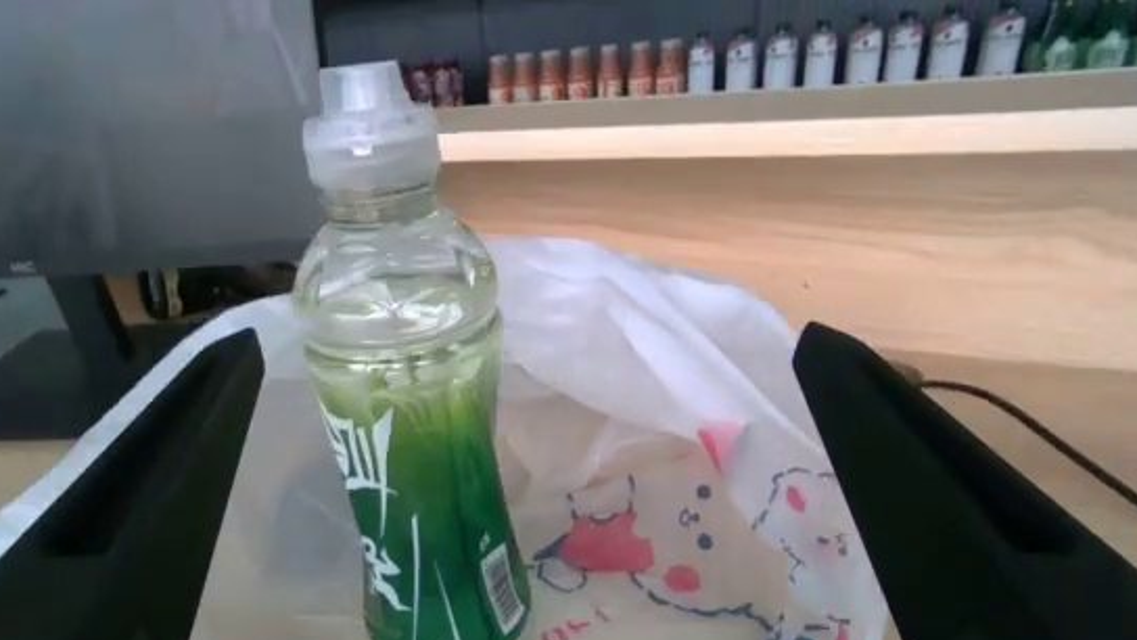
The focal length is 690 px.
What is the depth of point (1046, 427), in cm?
39.4
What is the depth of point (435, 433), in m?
0.224
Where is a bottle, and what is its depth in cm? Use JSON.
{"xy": [408, 419], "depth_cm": 21.9}
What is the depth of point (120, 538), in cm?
7.8
